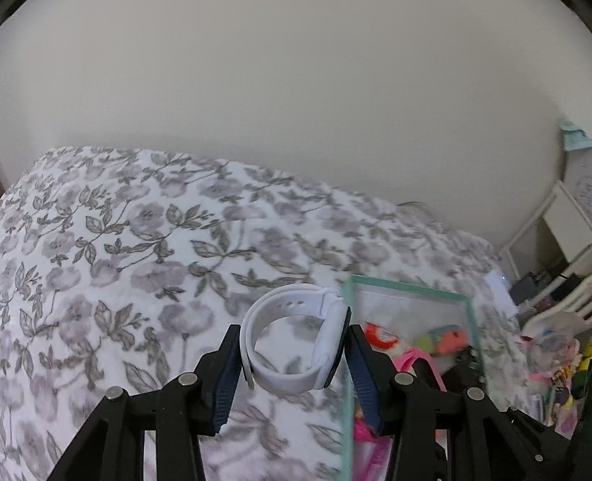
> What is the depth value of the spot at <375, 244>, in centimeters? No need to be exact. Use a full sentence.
Looking through the camera, the spot at <375, 244> is about 42 centimeters away.
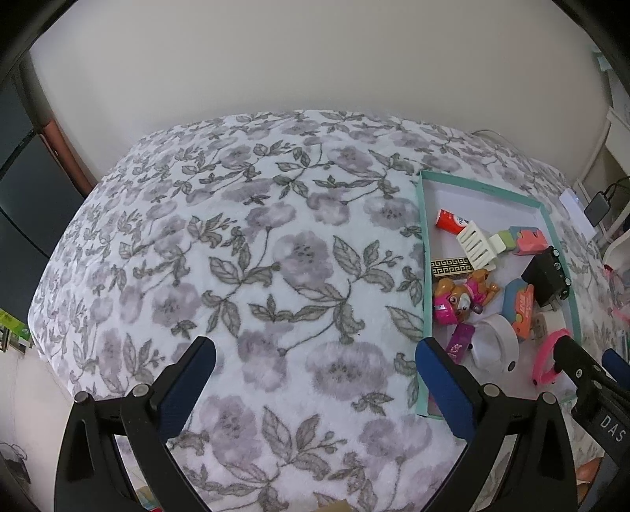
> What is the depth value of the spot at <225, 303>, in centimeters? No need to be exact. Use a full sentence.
Looking through the camera, the spot at <225, 303> is about 25 centimeters away.
